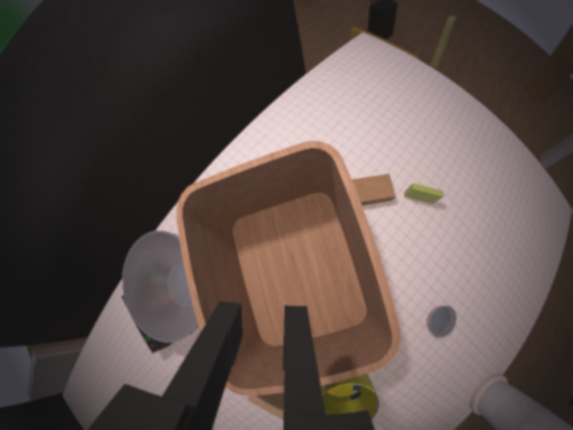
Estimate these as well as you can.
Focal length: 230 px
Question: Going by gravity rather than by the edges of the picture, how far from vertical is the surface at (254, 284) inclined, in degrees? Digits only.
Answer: 90

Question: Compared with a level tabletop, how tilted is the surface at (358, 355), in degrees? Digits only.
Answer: 90

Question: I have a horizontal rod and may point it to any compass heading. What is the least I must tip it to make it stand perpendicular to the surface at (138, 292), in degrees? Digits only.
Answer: 22

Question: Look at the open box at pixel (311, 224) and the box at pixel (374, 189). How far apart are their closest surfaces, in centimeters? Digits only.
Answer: 1.8

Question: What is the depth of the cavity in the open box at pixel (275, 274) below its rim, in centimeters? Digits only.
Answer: 14.5

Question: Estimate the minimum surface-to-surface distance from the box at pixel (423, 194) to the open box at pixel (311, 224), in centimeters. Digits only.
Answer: 11.0

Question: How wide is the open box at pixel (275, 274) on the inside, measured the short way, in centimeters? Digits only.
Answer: 17.0

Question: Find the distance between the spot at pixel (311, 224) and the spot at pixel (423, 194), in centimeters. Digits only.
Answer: 18.3

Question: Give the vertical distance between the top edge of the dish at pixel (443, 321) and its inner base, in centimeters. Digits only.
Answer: 1.5

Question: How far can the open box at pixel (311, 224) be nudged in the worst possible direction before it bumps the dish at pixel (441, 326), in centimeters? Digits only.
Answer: 9.7

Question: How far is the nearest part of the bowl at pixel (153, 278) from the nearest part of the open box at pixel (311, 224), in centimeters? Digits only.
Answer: 2.3

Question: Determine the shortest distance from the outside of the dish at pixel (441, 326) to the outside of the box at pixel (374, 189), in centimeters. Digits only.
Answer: 19.0

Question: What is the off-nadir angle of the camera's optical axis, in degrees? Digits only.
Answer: 16

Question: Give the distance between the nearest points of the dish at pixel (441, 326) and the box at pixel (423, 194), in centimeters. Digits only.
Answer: 16.7

